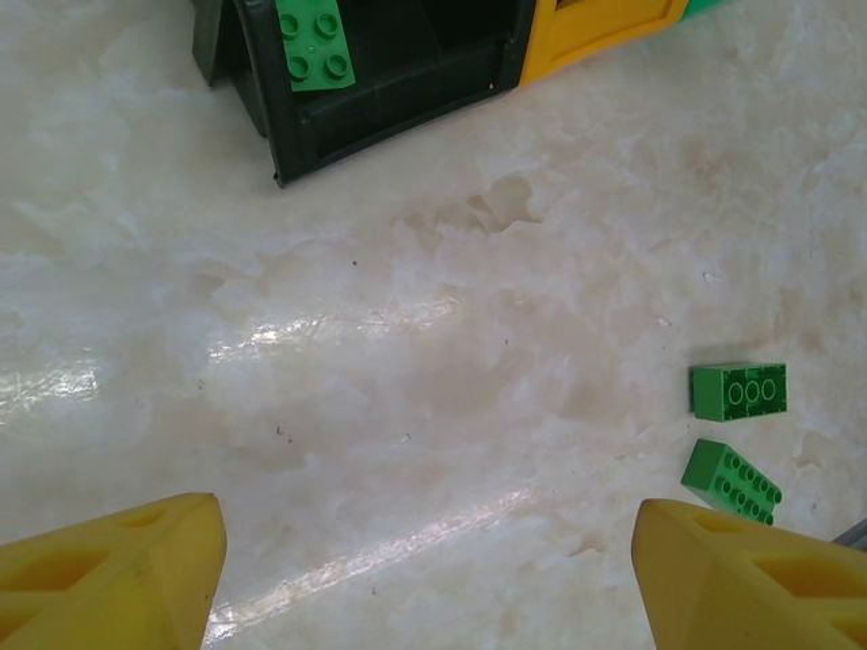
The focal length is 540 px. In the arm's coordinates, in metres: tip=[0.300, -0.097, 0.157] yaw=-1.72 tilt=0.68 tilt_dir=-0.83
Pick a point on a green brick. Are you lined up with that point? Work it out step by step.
Green brick: at (314, 44)
Spot straight below the gripper: (271, 428)
Gap right in the picture ≈ 0.007 m
Gap up in the picture ≈ 0.154 m
Picture right, in the arm's axes = (cos(yaw), sin(yaw)) = (cos(-1.72), sin(-1.72)) = (-0.149, -0.989)
Picture up, in the arm's axes = (-sin(yaw), cos(yaw)) = (0.989, -0.149)
Move = gap right · picture right + gap up · picture up = 0.007 · (-0.149, -0.989) + 0.154 · (0.989, -0.149) = (0.151, -0.030) m
Goal = tip + move = (0.300, -0.097) + (0.151, -0.030) = (0.451, -0.127) m
Distance to move = √(0.151² + (-0.030)²) = 0.154 m
Lined up (within 0.02 m)? 0.154 ≥ 0.02, so no
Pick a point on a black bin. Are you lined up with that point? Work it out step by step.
Black bin: at (379, 95)
Spot straight below the gripper: (271, 428)
Gap right in the picture ≈ 0.026 m
Gap up in the picture ≈ 0.127 m
Picture right, in the arm's axes = (cos(yaw), sin(yaw)) = (cos(-1.72), sin(-1.72)) = (-0.149, -0.989)
Picture up, in the arm's axes = (-sin(yaw), cos(yaw)) = (0.989, -0.149)
Move = gap right · picture right + gap up · picture up = 0.026 · (-0.149, -0.989) + 0.127 · (0.989, -0.149) = (0.122, -0.045) m
Goal = tip + move = (0.300, -0.097) + (0.122, -0.045) = (0.422, -0.142) m
Distance to move = √(0.122² + (-0.045)²) = 0.130 m
Lined up (within 0.02 m)? 0.130 ≥ 0.02, so no
